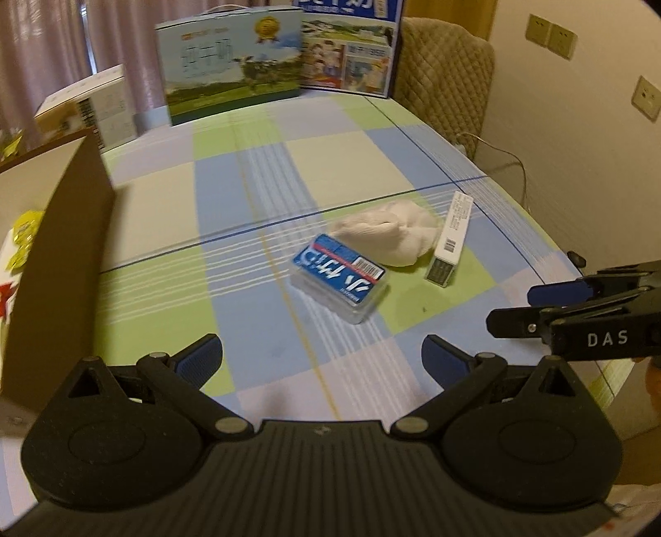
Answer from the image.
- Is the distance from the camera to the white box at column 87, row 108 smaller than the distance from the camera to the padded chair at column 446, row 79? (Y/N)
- Y
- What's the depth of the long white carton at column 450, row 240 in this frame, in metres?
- 0.301 metres
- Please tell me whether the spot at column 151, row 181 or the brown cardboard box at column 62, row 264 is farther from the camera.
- The spot at column 151, row 181
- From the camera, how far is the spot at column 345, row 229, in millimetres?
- 290 millimetres
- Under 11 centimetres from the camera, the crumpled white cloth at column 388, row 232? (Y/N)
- N
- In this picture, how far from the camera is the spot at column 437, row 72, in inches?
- 27.5 inches
